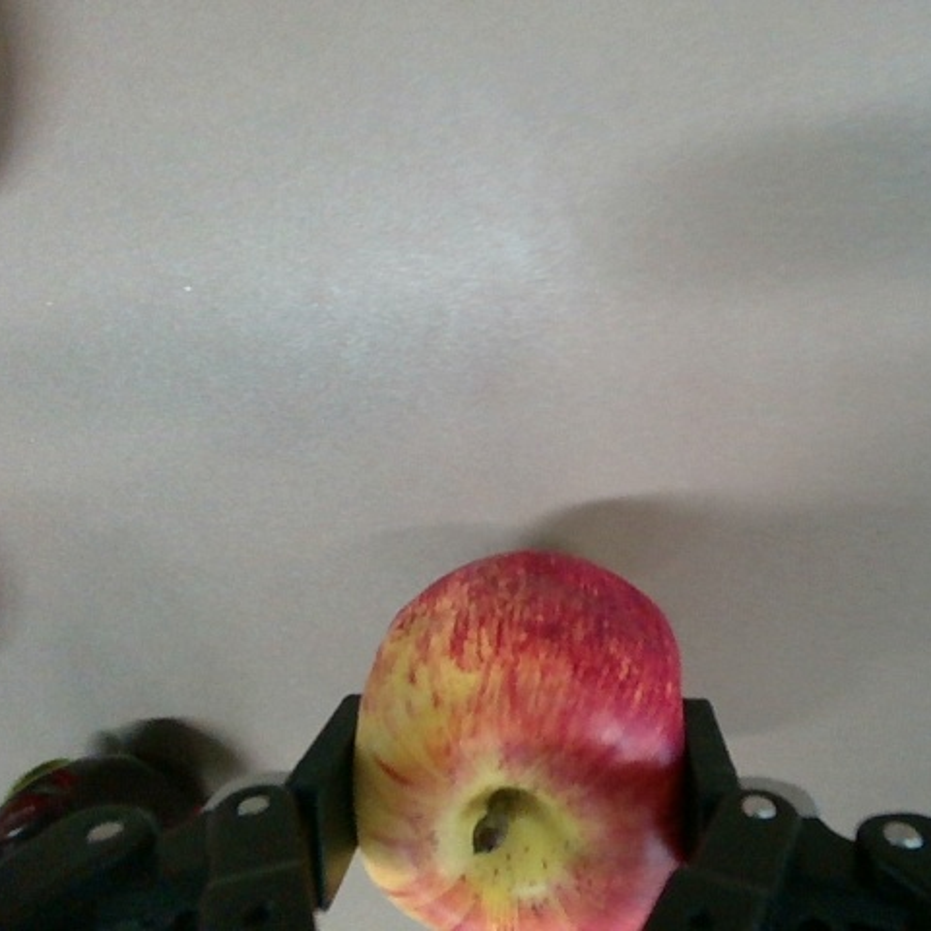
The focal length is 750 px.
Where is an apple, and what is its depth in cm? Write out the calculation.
Position in the image: (520, 728)
Opposite edges: (355, 740), (683, 740)
Span in pixels = 683 - 355 = 328 px
Actual span: about 5.9 cm
Distance = focal length * actual span / span in pixels = 750 * 5.9 / 328 = 13.5 cm
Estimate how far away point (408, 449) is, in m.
0.198
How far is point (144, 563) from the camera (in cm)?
22.2
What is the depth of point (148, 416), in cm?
20.8
